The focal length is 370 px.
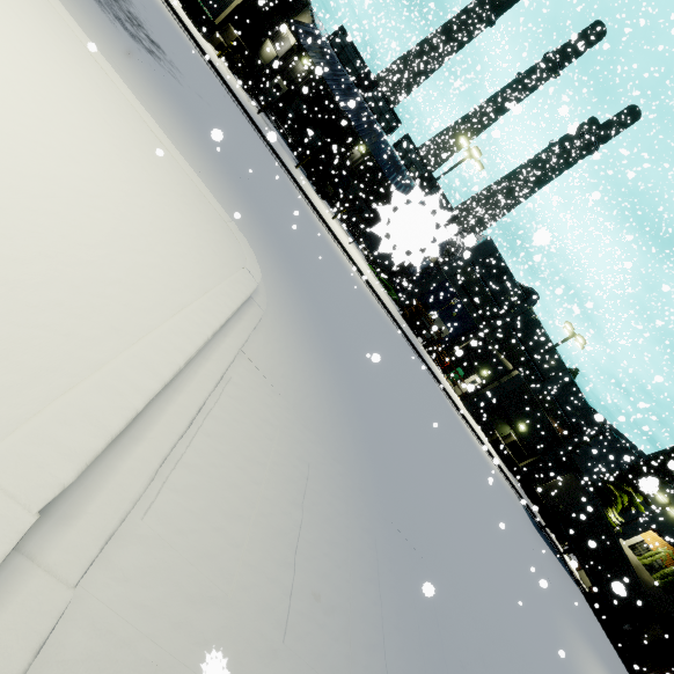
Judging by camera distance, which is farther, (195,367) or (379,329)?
(379,329)

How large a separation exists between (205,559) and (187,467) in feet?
2.14

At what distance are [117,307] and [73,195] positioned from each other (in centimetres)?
115

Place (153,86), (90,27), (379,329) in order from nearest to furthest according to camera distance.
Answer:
1. (90,27)
2. (153,86)
3. (379,329)

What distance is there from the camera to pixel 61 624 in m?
1.74

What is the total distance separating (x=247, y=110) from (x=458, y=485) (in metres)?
19.8

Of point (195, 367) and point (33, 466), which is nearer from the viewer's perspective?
point (33, 466)

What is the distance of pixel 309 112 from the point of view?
118 feet

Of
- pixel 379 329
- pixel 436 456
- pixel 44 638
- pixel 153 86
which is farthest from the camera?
pixel 379 329

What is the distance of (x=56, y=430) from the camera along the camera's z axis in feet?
6.22

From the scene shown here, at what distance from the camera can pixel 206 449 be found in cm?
314

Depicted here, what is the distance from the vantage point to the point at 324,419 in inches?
220

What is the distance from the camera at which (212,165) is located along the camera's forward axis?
8325mm

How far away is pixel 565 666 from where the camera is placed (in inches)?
387

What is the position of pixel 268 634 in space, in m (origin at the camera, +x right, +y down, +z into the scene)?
(-0.48, 2.07, 2.67)

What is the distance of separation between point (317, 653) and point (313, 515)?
115cm

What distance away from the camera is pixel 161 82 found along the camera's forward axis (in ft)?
28.3

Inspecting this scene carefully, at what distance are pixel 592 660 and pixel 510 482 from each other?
45.3ft

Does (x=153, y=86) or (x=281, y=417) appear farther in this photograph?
(x=153, y=86)

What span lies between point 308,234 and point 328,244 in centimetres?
341

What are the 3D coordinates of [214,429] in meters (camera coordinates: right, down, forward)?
(-1.11, 0.83, 3.39)

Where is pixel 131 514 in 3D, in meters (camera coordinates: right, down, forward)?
(-1.25, 1.08, 2.30)

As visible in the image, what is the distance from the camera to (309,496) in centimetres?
408
